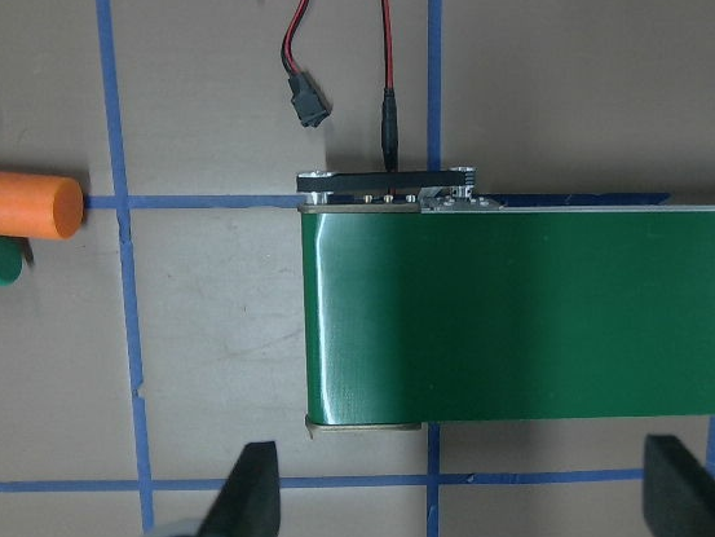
If the hand keeps moving straight where it points, how far until the fingertips are level with the orange cylinder? Reply in plain English.
10.2 inches in the pointing direction.
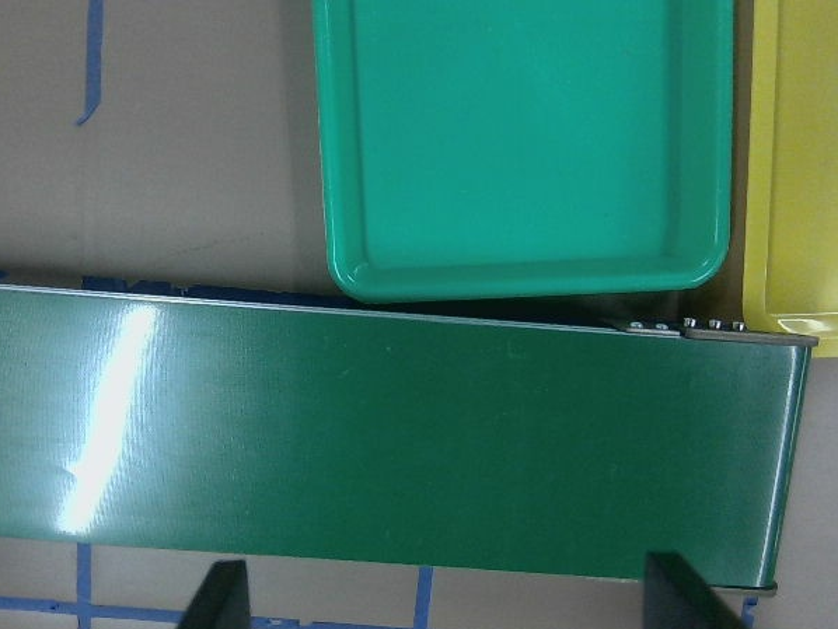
If the hand keeps moving straight where it points, how far until the fingertips are level with the green tray located at (523,147)? Reply in plain English.
11.0 inches in the pointing direction.
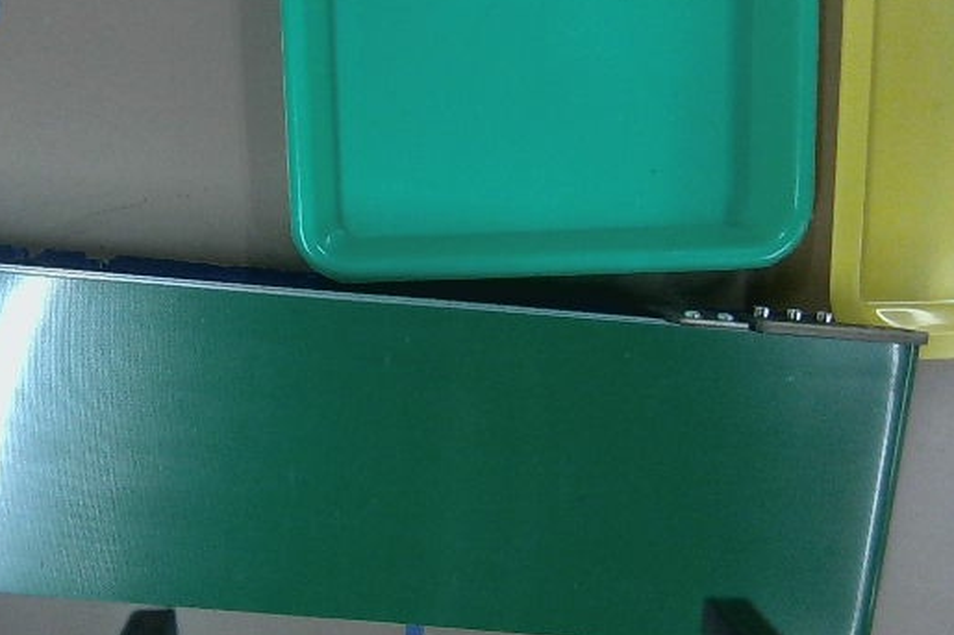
If the hand keeps moving straight where it points, how far until the fingertips are level with the green tray located at (549,67)? Reply in plain English.
11.2 inches in the pointing direction.
